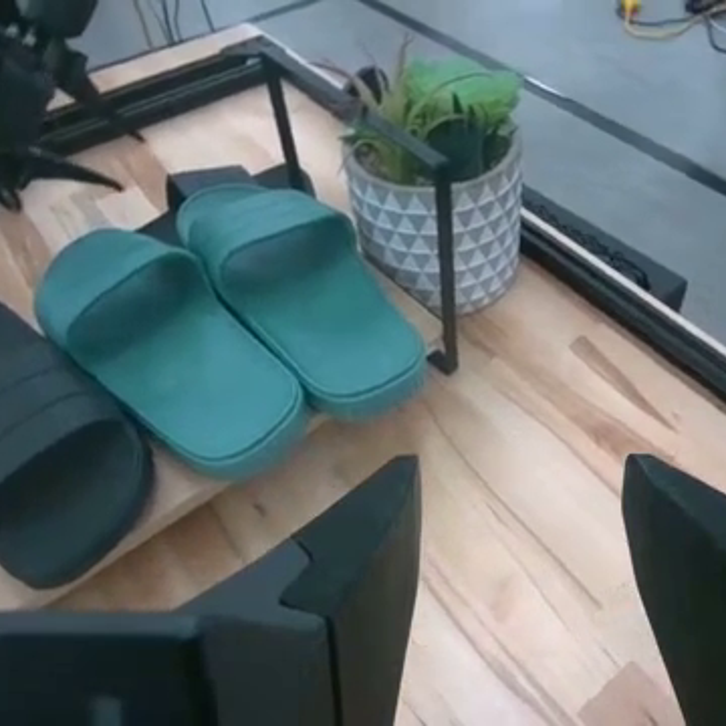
<question>How far are the gripper fingertips from the black slide @ [23, 442]? [centimeters] A rough figure will do. Write numbers in words.</question>
<answer>thirty-four centimetres</answer>
<question>The teal slide @ [130, 313]: left or right of the hand?</question>
<answer>left</answer>
<question>What distance along the pointing axis separates the jaws from the teal slide @ [130, 313]? [centimeters] A rough figure will do. Write numbers in words.</question>
<answer>thirty-one centimetres</answer>
